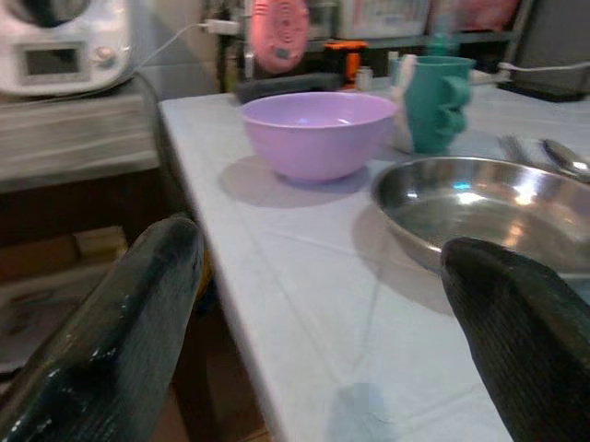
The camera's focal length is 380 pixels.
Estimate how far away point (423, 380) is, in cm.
16.2
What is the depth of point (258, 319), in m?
0.201
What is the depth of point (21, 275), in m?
0.914
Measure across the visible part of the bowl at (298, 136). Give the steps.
Real span ≈ 11.8 cm
Endpoints: (248, 136), (384, 136)
Span in the image = 384 − 248 = 136 px
